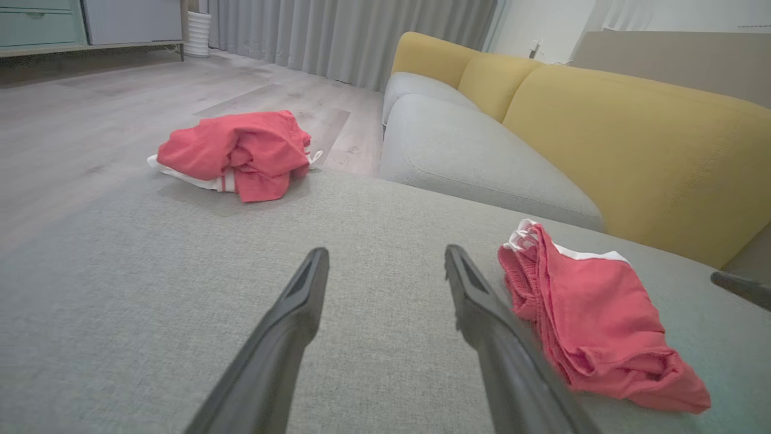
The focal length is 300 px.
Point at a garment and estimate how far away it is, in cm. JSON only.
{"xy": [239, 152], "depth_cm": 30.7}
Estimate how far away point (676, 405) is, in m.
0.213
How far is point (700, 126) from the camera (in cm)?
61.5
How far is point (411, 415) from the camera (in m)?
0.184
